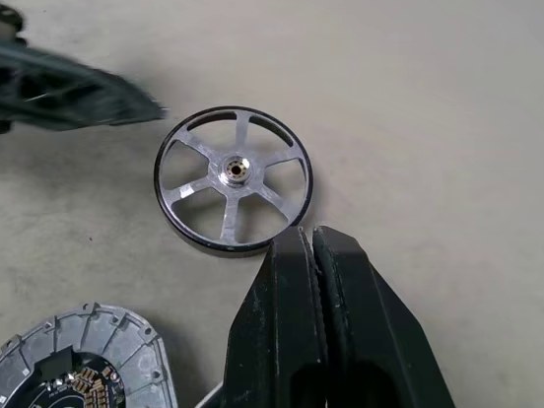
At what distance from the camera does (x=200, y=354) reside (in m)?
0.17

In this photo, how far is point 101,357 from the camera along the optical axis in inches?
6.05

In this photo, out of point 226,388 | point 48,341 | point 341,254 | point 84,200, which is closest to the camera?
point 226,388

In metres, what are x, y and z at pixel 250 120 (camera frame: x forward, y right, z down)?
(0.220, -0.012, -0.047)

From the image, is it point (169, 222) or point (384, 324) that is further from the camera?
point (169, 222)

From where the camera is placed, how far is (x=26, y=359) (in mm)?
154

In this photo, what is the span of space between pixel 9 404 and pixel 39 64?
125 mm

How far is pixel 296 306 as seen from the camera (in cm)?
6.5

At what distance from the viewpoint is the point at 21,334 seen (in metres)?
0.17

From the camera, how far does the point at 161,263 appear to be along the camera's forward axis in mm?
197

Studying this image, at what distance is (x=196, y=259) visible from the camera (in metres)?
0.20

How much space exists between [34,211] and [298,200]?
14.4 centimetres

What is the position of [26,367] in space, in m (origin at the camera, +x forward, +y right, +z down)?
(0.152, -0.098, 0.065)

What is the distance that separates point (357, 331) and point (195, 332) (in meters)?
0.13

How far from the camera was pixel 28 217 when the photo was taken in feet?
0.67

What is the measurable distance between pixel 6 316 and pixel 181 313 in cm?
8.0

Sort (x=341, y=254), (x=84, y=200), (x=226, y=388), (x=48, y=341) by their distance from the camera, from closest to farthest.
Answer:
(x=226, y=388), (x=341, y=254), (x=48, y=341), (x=84, y=200)

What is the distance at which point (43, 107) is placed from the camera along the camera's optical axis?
0.14 meters

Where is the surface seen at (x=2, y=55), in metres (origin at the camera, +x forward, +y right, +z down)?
(0.119, -0.086, -0.047)

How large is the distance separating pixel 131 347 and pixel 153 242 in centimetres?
6.3

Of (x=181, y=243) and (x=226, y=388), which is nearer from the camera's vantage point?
(x=226, y=388)

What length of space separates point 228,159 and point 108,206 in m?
0.07

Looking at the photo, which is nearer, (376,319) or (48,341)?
(376,319)
